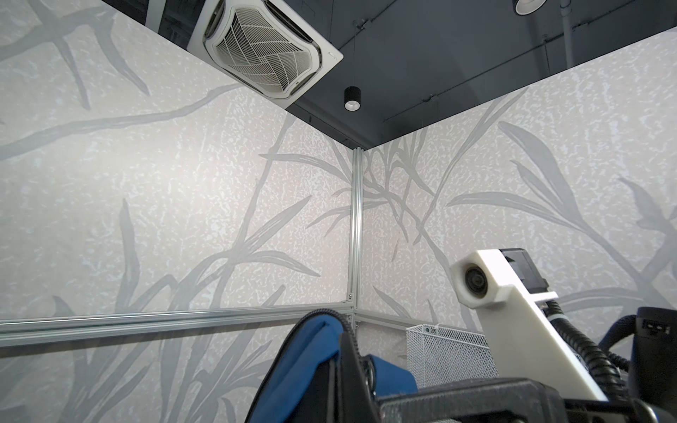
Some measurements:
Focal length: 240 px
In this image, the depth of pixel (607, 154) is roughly 0.474 m.
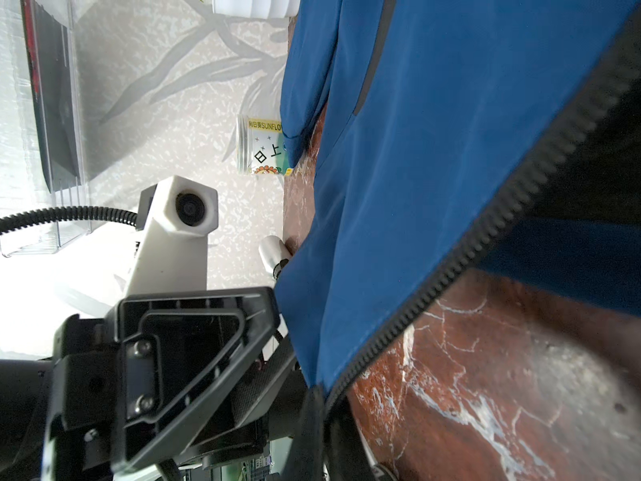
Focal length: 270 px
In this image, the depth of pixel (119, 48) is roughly 0.446 m.
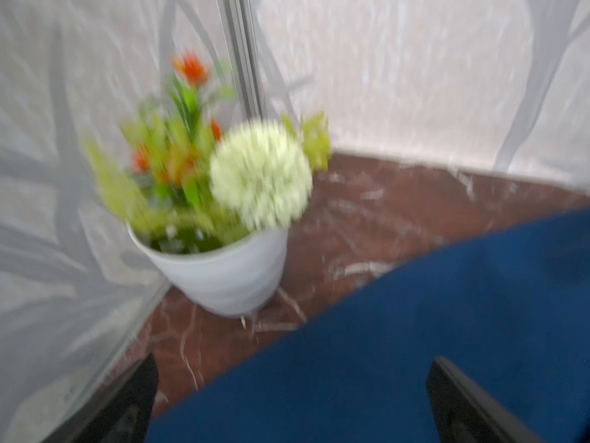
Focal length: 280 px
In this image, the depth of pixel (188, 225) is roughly 0.177 m.
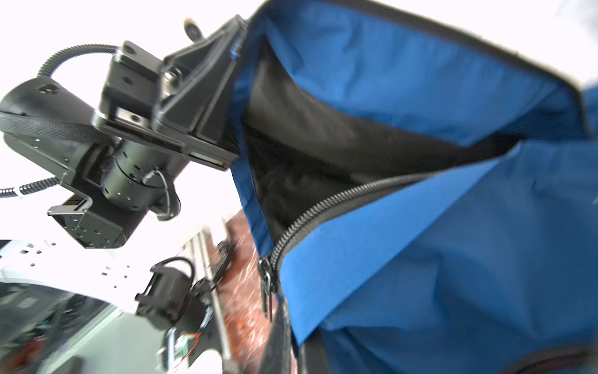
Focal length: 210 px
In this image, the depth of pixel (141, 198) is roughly 0.214 m.
